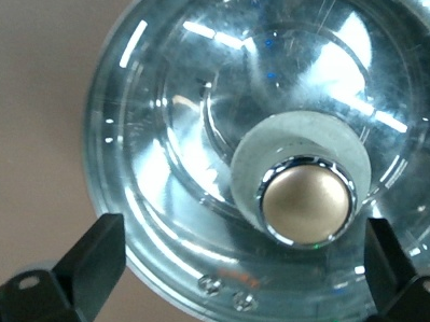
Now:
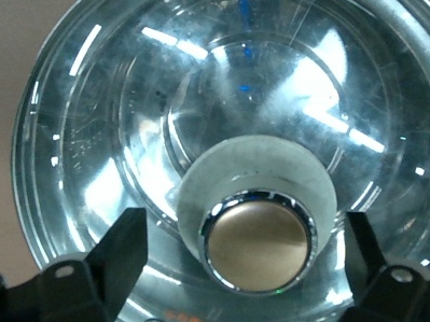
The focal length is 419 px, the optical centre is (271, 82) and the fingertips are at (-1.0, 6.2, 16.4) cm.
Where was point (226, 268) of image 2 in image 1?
[279, 223]
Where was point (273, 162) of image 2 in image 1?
[315, 133]
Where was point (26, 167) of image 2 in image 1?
[91, 146]
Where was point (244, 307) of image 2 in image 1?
[286, 273]
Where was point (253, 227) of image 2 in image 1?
[302, 187]
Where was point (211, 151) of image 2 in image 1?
[260, 125]
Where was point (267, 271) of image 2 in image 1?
[315, 226]
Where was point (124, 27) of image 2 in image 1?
[168, 22]
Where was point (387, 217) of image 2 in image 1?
[410, 191]
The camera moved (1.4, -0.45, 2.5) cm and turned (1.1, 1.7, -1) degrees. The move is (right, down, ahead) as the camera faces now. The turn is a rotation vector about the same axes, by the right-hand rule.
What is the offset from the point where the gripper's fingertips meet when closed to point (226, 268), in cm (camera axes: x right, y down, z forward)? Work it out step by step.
Same point in image 1: (279, 223)
Lens distortion: small
Without the rotation = (279, 223) rotated by (-1.1, -1.7, 1) degrees = (264, 232)
Parallax in x = 264 − 226 = 38 px
Pixels from centre = 264 − 271 = -7 px
Depth = (focal length × move right − pixels from centre × move ahead) / parallax = (419 × 1.4 − (-7) × 2.5) / 38 = (586.6 − (-17.5)) / 38 = 604.1 / 38 = 15.9 cm
Right of the camera = (x − centre x) × depth / focal length = (226 − 271) × 15.9 / 419 = -1.7 cm
Down from the camera = (y − centre y) × depth / focal length = (268 − 82) × 15.9 / 419 = 7.1 cm
Offset = (right, down, depth) − fingertips = (-1.7, 7.1, 15.9) − (-1.0, 6.2, 16.4) = (-0.7, 0.9, -0.5) cm
Between the fingers? yes
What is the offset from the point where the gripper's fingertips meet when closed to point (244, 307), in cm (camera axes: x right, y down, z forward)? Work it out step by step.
Same point in image 1: (286, 273)
Lens distortion: small
Without the rotation = (286, 273) rotated by (-1.1, -1.7, 1) degrees = (270, 283)
Parallax in x = 270 − 244 = 26 px
Pixels from centre = 270 − 271 = -1 px
Depth = (focal length × move right − pixels from centre × move ahead) / parallax = (419 × 1.4 − (-1) × 2.5) / 26 = (586.6 − (-2.5)) / 26 = 589.1 / 26 = 22.7 cm
Right of the camera = (x − centre x) × depth / focal length = (244 − 271) × 22.7 / 419 = -1.5 cm
Down from the camera = (y − centre y) × depth / focal length = (307 − 82) × 22.7 / 419 = 12.2 cm
Offset = (right, down, depth) − fingertips = (-1.5, 12.2, 22.7) − (-1.0, 6.2, 16.4) = (-0.5, 6.0, 6.3) cm
Between the fingers? no
